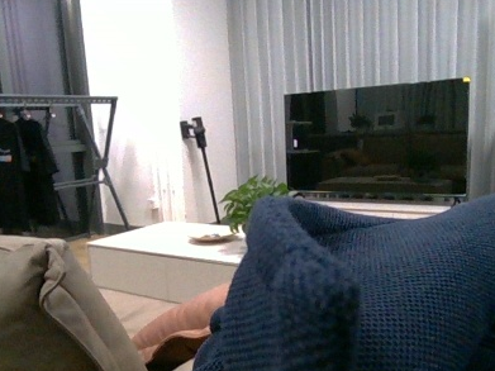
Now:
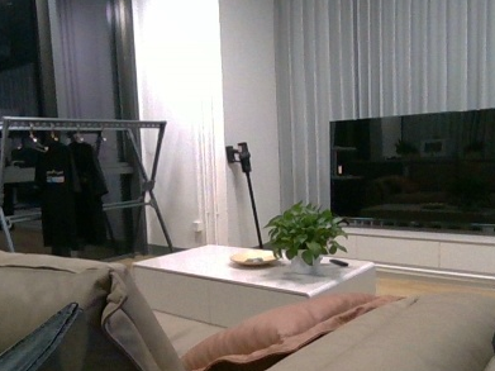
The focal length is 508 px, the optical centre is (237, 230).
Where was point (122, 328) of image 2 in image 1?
[62, 306]
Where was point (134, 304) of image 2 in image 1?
[75, 281]
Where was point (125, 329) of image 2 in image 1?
[66, 307]
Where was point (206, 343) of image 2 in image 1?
[160, 320]
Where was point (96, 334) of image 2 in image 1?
[35, 314]
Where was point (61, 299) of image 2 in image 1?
out of view
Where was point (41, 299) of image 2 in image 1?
out of view
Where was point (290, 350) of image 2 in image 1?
hidden
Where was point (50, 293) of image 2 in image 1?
out of view
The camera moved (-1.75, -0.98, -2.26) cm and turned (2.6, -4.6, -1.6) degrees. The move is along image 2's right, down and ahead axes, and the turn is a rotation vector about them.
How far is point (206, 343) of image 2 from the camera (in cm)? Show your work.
Same point in image 1: (160, 320)
Lens distortion: small
With the camera's turn undone = (160, 320) rotated by (-2.6, 4.6, 1.6) degrees = (198, 341)
Shift in x = 198 - 206 = -8 px, too small to triangulate
Estimated depth ≈ 106.3 cm
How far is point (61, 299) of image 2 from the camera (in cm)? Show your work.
Same point in image 1: out of view, so can't triangulate
Estimated depth ≈ 64.7 cm
